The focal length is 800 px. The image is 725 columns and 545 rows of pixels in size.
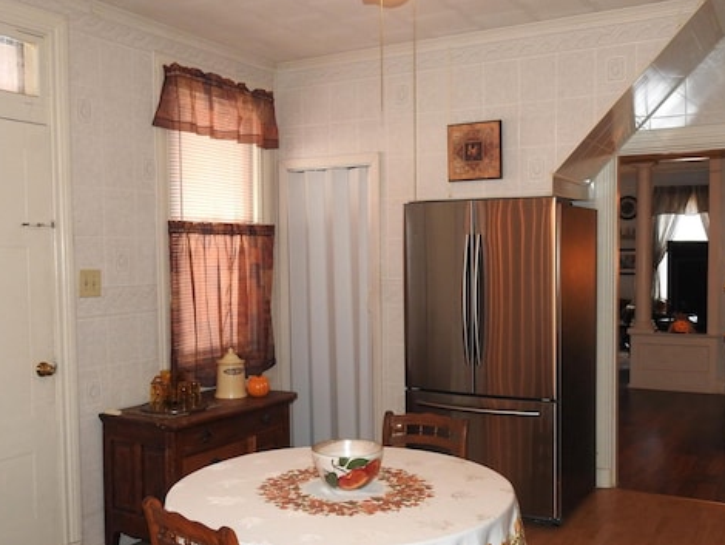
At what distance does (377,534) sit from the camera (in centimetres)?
195

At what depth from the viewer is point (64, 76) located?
3602 millimetres

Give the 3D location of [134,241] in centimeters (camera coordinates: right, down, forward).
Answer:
(-112, -15, 397)

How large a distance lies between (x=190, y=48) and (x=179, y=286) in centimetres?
128

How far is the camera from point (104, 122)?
150 inches

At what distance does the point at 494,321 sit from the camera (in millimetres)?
4088

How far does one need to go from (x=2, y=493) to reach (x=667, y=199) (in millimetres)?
9258

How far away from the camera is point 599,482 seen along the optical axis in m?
4.74

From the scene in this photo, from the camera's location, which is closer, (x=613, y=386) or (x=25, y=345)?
(x=25, y=345)

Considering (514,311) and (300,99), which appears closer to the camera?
(514,311)

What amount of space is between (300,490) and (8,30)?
7.71ft

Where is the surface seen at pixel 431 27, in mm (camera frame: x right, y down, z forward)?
(365, -1299, 4266)

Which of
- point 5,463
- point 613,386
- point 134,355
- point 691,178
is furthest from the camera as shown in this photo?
point 691,178

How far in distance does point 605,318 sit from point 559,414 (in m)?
0.95

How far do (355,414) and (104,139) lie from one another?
2.18 m

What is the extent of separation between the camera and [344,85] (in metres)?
4.84

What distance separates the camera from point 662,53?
12.9 feet

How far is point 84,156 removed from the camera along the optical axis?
12.2 feet

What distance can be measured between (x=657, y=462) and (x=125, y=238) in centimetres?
383

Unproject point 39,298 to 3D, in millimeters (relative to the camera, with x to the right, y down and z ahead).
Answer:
(-1408, 115, 3502)

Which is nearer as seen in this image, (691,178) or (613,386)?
(613,386)

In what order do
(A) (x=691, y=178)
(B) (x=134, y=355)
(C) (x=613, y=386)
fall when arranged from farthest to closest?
1. (A) (x=691, y=178)
2. (C) (x=613, y=386)
3. (B) (x=134, y=355)

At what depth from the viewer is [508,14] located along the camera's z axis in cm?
405
